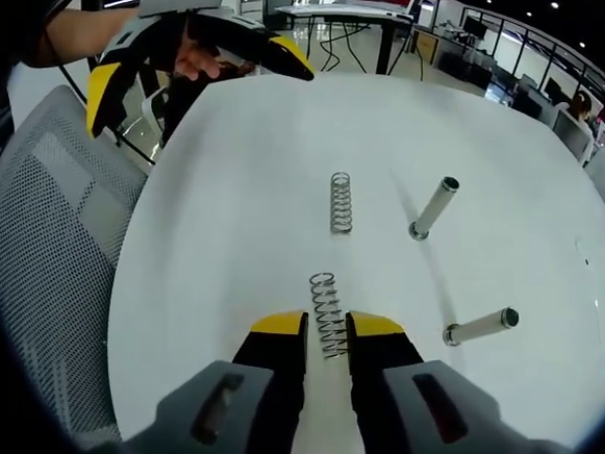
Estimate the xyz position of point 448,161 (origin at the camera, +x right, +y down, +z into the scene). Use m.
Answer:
(0.179, -0.081, 0.222)

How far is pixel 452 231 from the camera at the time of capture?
0.528 ft

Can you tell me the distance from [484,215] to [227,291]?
0.811 ft

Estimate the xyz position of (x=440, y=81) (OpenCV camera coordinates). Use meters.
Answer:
(2.225, -2.412, 2.509)

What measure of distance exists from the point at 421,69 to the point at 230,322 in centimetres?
457.3

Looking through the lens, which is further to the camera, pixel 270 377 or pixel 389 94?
pixel 389 94

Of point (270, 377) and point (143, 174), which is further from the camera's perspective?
point (143, 174)

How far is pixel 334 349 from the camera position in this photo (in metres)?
0.112

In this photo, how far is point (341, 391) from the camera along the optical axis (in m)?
0.097

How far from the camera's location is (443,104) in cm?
33.8

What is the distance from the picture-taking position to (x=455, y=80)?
278.1 centimetres

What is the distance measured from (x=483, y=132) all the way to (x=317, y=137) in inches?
13.49

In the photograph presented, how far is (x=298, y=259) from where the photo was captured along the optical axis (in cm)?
14.9

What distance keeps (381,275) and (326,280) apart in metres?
0.038

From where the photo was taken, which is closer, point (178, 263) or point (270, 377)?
point (270, 377)

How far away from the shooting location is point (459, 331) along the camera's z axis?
3.85 inches

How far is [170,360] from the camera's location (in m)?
0.103

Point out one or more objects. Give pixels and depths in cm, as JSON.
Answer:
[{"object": "metal pin", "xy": [434, 206], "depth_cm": 12.8}, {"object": "loose spring", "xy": [341, 203], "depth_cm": 17.8}]
